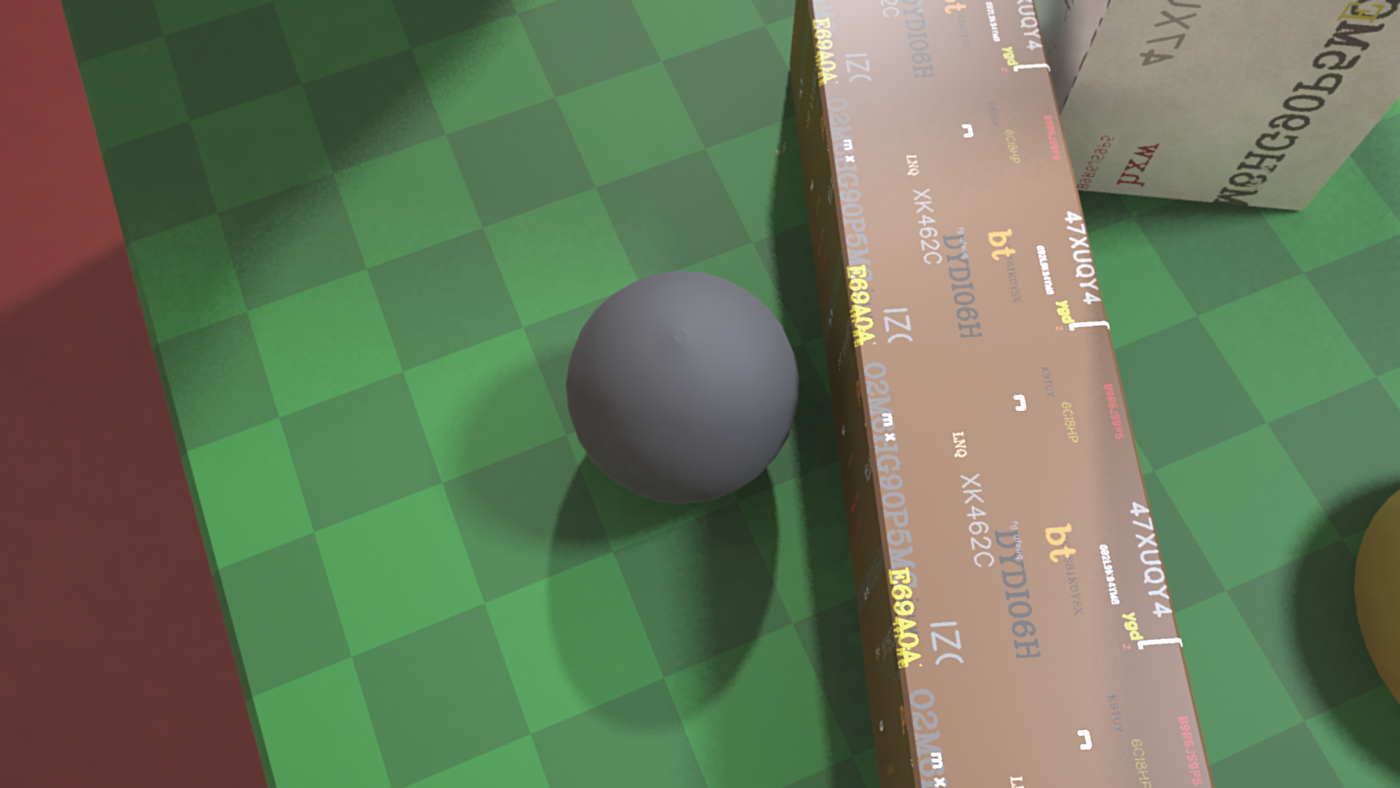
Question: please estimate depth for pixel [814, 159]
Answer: I'd estimate 244 millimetres.

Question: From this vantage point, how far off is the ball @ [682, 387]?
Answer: 201 millimetres or so.

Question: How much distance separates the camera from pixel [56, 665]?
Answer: Close to 933 millimetres.

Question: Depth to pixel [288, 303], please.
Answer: About 254 millimetres from the camera.

